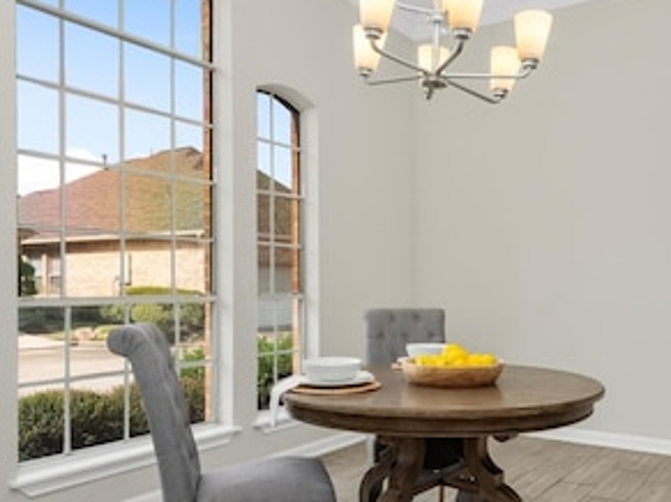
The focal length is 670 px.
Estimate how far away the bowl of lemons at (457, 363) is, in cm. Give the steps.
Endpoints: (399, 366), (502, 366)
Actual size: about 35.2 cm
Size in pixels = 502 - 399 = 103 px
Depth = focal length * actual size / size in pixels = 670 * 35.2 / 103 = 229.0 cm
